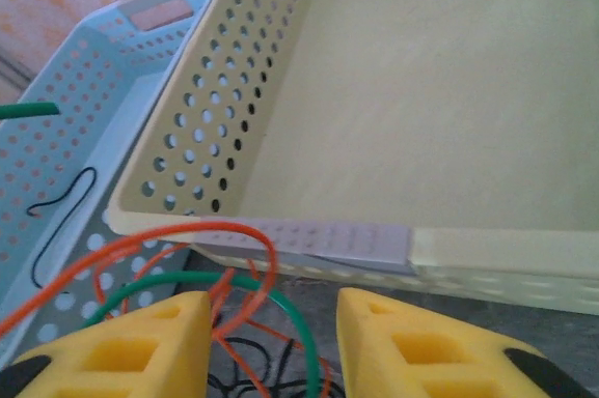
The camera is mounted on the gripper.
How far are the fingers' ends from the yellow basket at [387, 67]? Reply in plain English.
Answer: 20.5 centimeters away.
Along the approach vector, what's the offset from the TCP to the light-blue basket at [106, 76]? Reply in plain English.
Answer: Around 34.8 centimeters to go.
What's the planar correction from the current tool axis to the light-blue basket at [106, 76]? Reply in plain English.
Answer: It's 17.3 centimeters to the left and 3.8 centimeters down in the gripper's frame.
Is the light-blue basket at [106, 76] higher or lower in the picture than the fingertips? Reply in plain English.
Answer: In the picture, the light-blue basket at [106, 76] appears higher than the fingertips.
